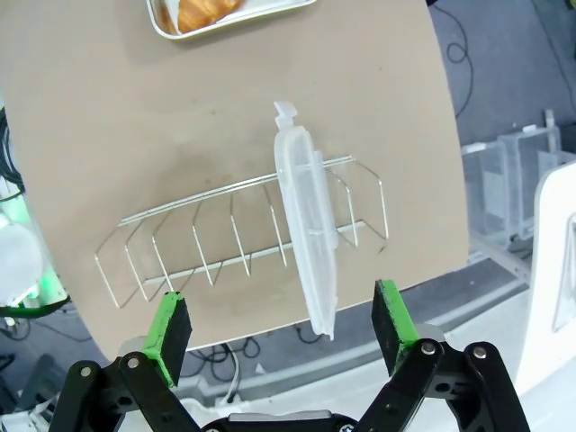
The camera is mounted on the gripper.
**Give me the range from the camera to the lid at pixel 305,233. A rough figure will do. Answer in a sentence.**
The lid at pixel 305,233 is at a depth of 246 mm.

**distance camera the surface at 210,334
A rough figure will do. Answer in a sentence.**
The z-distance from the camera to the surface at 210,334 is 444 mm.

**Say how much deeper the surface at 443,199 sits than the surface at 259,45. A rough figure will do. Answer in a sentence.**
Relative to the surface at 259,45, the surface at 443,199 is further back by 82 mm.

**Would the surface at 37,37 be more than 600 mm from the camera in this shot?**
no

